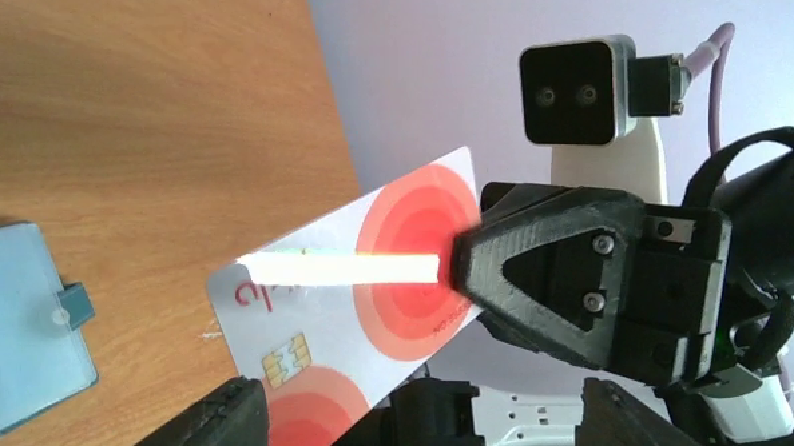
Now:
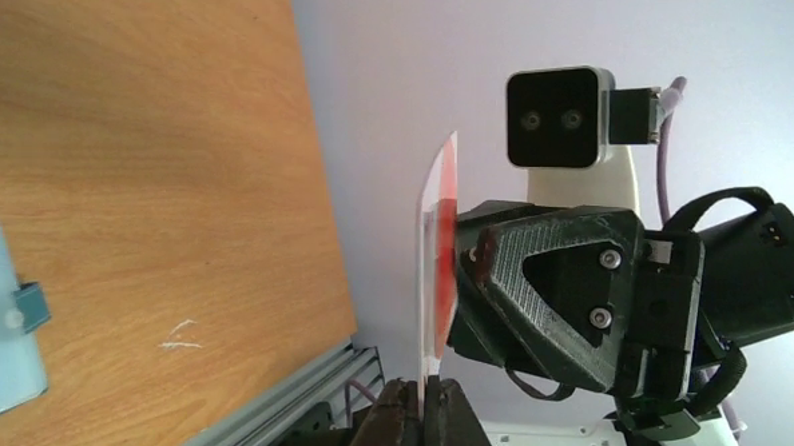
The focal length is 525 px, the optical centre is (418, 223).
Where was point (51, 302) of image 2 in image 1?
[95, 300]
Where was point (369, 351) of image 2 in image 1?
hidden
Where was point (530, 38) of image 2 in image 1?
[547, 5]
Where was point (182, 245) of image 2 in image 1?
[214, 240]
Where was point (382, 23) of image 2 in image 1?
[397, 6]
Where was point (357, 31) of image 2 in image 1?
[373, 17]
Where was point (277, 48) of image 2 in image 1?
[294, 42]
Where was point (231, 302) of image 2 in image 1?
hidden
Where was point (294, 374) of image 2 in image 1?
hidden
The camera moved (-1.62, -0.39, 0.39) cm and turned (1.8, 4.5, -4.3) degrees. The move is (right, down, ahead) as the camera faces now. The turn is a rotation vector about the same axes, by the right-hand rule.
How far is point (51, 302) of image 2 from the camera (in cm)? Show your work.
In image 1: (95, 300)
Lens distortion: small
Corrected for the turn = (95, 300) rotated by (-1.8, -4.5, 4.3) degrees = (28, 294)
Shift in x = 28 - 51 = -23 px
Pixels from centre = 28 - 418 = -390 px
Depth = (focal length · move right - pixels from centre · move ahead) / shift = (525 · (-1.62) - (-390) · 0.39) / (-23) = (-850.5 - (-152.1)) / (-23) = -698.4 / (-23) = 30.4 cm
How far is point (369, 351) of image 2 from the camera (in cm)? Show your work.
In image 1: hidden, so can't triangulate
Estimated depth ≈ 78.9 cm
